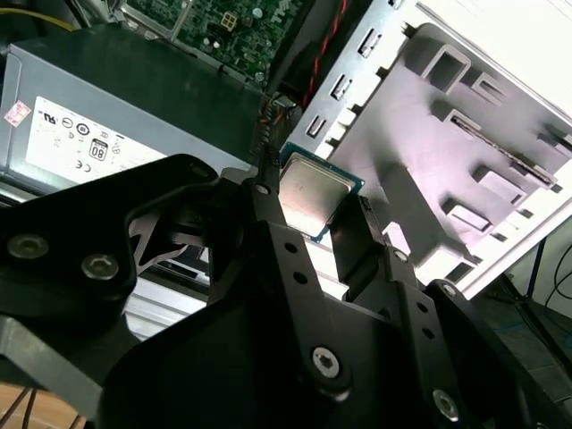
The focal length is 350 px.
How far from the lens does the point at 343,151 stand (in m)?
0.36

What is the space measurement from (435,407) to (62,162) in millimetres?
217

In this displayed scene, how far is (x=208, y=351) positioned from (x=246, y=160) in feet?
0.49

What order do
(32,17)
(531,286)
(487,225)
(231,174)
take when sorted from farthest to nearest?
1. (531,286)
2. (487,225)
3. (32,17)
4. (231,174)

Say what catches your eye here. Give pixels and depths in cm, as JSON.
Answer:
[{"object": "cpu", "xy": [308, 192], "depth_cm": 14.8}]

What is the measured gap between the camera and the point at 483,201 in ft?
1.29

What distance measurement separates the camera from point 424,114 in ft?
1.11

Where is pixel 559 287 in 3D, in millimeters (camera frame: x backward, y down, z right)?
(-1461, 313, 1144)

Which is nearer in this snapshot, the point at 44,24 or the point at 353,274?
the point at 353,274

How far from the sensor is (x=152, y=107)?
0.19 metres

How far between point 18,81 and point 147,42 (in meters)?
0.12

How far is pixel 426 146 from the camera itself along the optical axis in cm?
35.7

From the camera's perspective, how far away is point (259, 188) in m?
0.12

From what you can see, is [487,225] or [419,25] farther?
[487,225]

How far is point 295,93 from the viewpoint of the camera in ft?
0.59

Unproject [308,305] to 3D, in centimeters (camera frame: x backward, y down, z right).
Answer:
(-7.4, 1.9, 0.5)

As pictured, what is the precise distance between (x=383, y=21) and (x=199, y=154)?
114mm

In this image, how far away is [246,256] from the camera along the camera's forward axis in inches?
3.73
